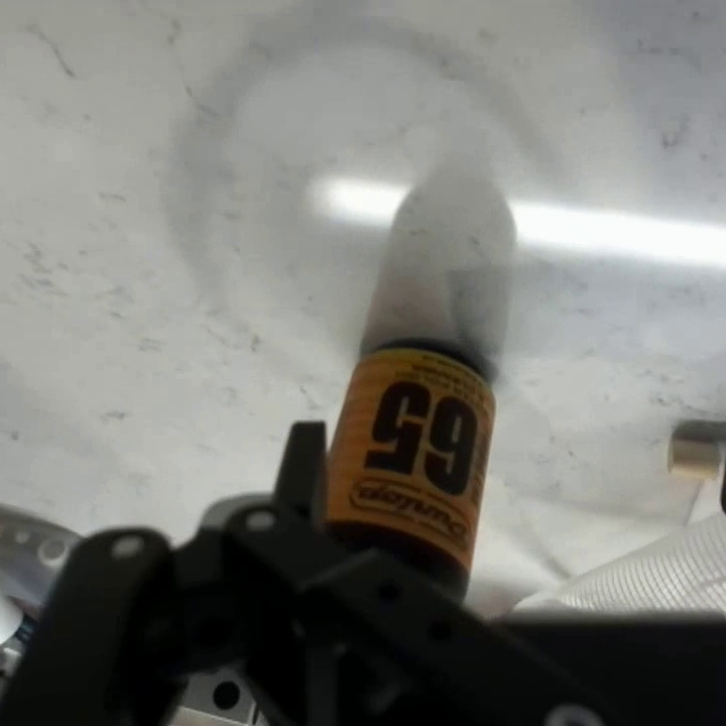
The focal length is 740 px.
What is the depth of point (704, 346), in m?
0.213
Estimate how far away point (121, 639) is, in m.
0.089
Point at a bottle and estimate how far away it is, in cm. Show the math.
Pixel: (415, 421)
Opposite edges: (356, 363), (491, 386)
Apparent size = sqrt((491 - 356)^2 + (386 - 363)^2) = 137 px
Real size: about 4.4 cm
Depth = focal length * real size / apparent size = 740 * 4.4 / 137 = 23.8 cm
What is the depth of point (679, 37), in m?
0.146
